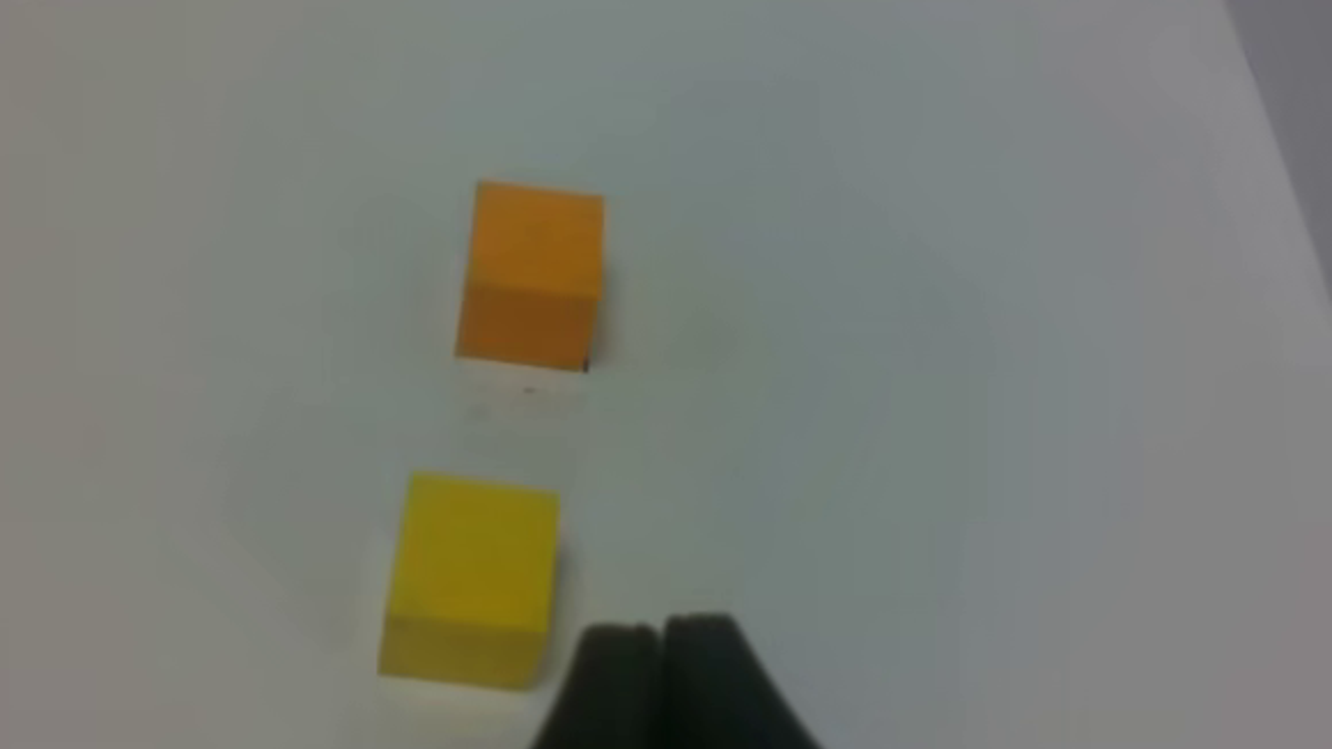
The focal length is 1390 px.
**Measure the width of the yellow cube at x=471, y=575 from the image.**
Approx. 4.2 cm.

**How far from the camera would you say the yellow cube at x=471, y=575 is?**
Approx. 35.8 cm.

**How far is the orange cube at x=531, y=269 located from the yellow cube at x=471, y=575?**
Approx. 10.2 cm.

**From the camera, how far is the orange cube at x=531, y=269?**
Approx. 41.7 cm.

